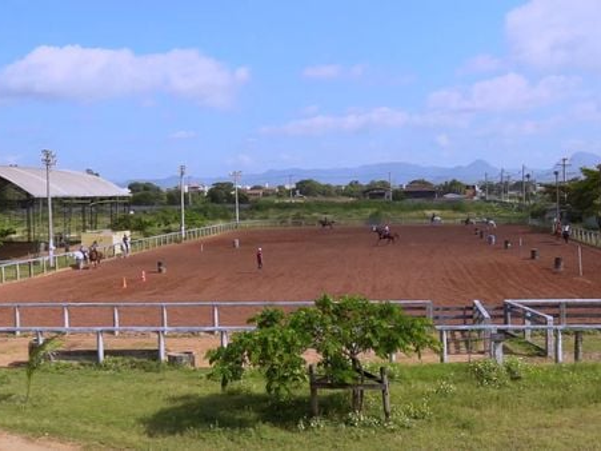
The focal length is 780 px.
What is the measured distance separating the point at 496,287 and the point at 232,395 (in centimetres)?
2162

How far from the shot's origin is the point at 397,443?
8.97m

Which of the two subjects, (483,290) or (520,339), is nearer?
(520,339)

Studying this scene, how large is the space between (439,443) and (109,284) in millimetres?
28598

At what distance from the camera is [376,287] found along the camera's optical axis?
105 ft

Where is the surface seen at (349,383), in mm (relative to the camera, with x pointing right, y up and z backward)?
(604, -1932, -9542)

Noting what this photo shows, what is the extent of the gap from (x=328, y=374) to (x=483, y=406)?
7.42 ft

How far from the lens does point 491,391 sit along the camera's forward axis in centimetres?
1077

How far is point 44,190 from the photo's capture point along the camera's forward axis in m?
58.4

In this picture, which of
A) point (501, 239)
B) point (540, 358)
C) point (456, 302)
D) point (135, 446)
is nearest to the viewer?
point (135, 446)

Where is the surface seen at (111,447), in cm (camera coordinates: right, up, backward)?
(-221, -259, -917)

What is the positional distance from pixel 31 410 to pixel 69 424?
3.88 feet

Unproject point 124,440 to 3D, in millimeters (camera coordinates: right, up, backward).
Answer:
(-2085, -2553, -9326)

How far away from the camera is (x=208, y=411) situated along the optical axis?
10.5 meters

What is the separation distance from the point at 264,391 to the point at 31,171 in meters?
61.4

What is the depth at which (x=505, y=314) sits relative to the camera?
61.0 ft

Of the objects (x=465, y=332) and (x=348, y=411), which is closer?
(x=348, y=411)

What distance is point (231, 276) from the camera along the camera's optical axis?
38012 mm

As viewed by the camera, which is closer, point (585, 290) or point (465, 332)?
point (465, 332)

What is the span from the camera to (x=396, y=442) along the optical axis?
9.02m

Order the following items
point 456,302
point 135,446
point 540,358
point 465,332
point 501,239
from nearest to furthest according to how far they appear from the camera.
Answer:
1. point 135,446
2. point 540,358
3. point 465,332
4. point 456,302
5. point 501,239

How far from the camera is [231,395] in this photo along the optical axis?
11305mm

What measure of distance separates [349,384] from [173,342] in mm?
9890
